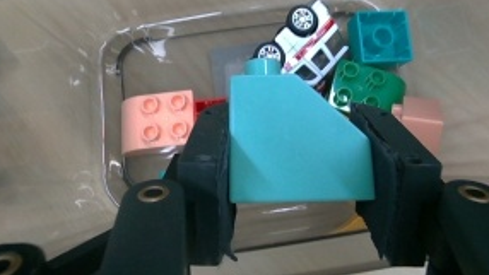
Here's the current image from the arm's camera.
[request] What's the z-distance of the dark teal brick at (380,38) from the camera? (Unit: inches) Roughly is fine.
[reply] ~9in
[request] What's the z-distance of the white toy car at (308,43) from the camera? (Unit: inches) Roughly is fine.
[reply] ~8in
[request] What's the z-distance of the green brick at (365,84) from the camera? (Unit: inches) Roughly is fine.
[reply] ~9in
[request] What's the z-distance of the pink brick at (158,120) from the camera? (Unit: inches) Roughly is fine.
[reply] ~8in
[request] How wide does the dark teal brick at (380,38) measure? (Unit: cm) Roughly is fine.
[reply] ~4cm
